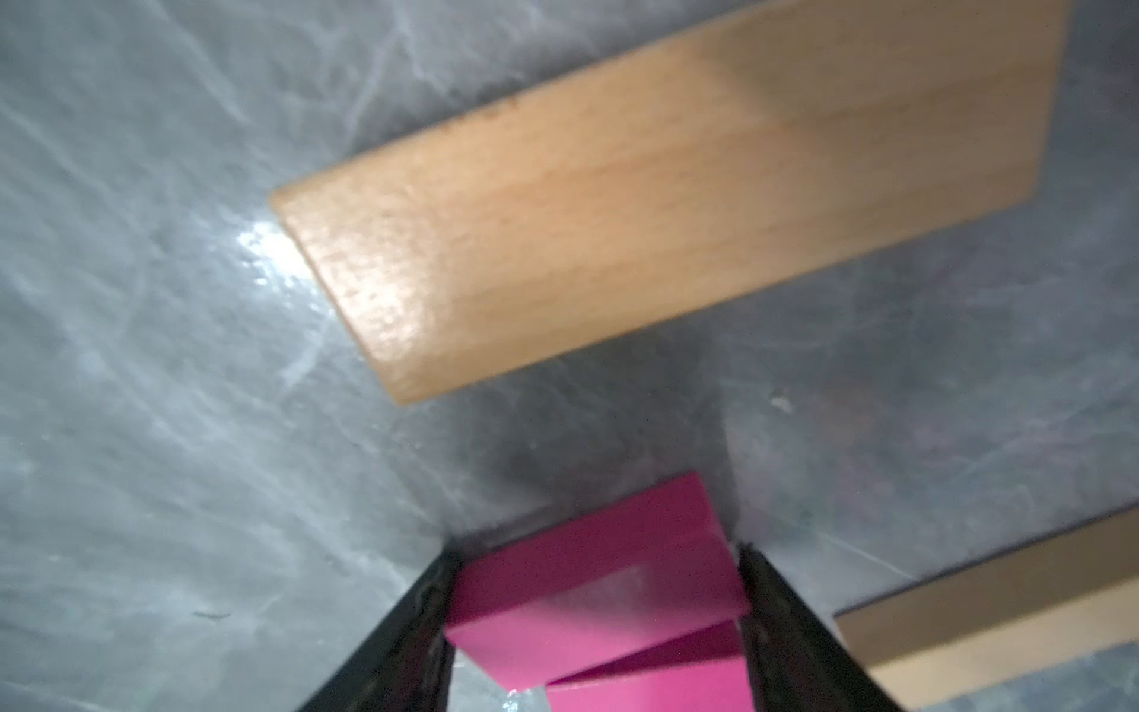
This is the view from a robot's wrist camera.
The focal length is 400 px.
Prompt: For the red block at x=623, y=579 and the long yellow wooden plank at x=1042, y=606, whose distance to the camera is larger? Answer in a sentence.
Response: The long yellow wooden plank is the farther one.

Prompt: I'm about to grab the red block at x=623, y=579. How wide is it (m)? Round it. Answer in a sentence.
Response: I'd put it at 0.03 meters.

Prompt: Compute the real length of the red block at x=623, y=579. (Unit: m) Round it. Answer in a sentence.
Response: I'd guess 0.06 meters.

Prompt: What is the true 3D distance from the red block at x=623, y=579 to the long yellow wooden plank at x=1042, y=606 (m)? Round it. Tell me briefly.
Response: Approximately 0.11 meters.

